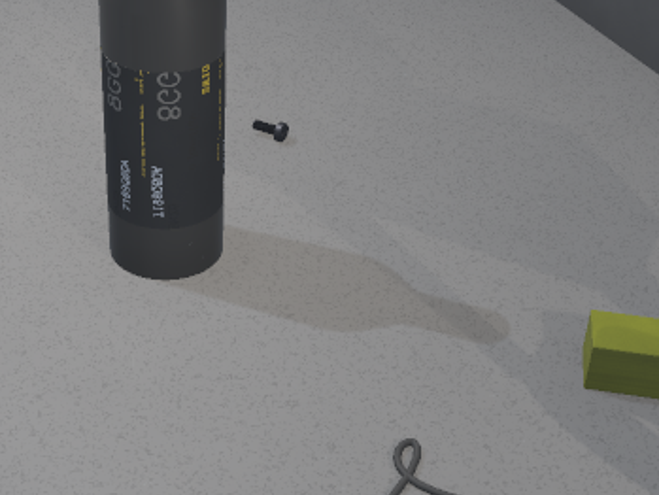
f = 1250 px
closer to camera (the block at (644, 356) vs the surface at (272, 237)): The block at (644, 356)
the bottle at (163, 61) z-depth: 28.2 inches
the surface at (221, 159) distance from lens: 31.0 inches
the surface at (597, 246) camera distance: 34.1 inches
